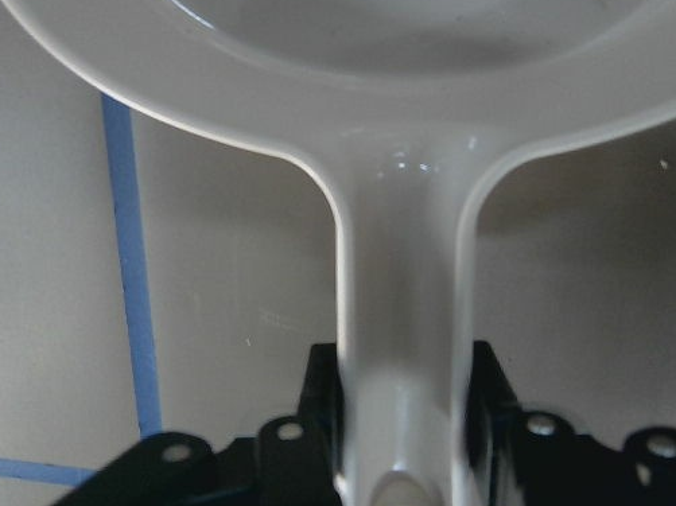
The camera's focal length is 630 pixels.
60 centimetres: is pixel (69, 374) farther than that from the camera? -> No.
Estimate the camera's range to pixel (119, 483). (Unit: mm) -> Pixel (119, 483) sits about 97 millimetres away.
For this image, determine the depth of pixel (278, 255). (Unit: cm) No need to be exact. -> Roughly 22 centimetres from the viewpoint.
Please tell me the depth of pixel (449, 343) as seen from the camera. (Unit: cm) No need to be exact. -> Approximately 15 centimetres.
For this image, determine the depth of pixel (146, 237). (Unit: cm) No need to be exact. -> Estimated at 23 centimetres.
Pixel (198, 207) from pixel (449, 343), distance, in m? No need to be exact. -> roughly 0.11 metres
